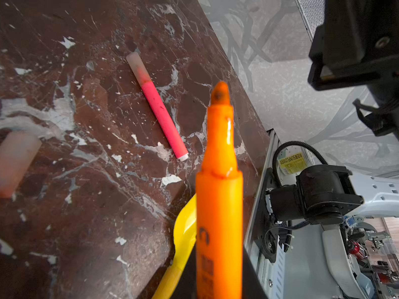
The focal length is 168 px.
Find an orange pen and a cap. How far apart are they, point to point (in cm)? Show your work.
Orange pen: at (219, 181), depth ≈ 4.7 cm
Cap: at (136, 65), depth ≈ 20.0 cm
Difference in the image plane ≈ 14.2 cm
Depth difference = 20.0 - 4.7 = 15.3 cm
Total distance = sqrt(difference in the image plane^2 + depth difference^2) = sqrt(14.2^2 + 15.3^2) = 20.9 cm
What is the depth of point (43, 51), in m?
0.140
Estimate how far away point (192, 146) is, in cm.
24.5
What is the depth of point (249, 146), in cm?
40.8
